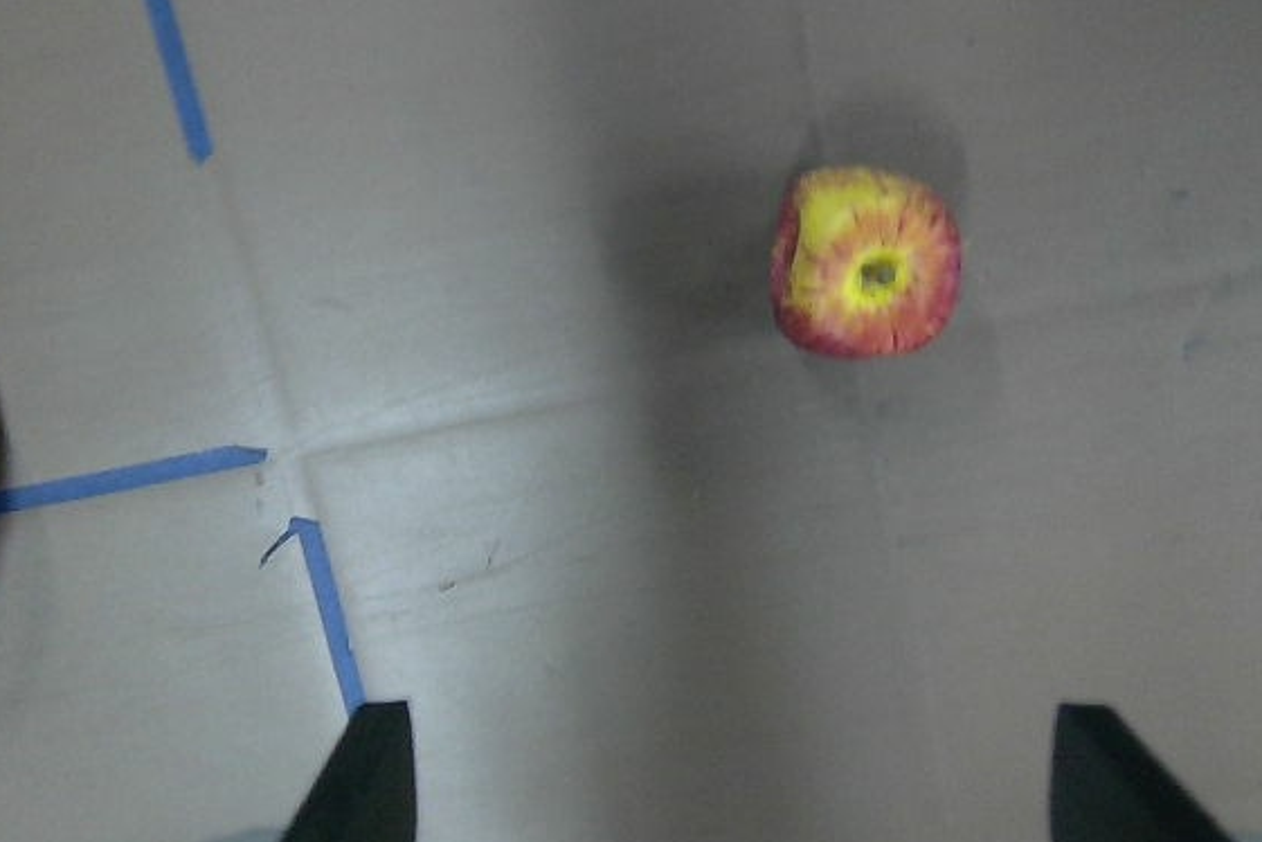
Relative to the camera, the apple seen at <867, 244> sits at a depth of 350 millimeters.
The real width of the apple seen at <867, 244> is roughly 63 millimeters.
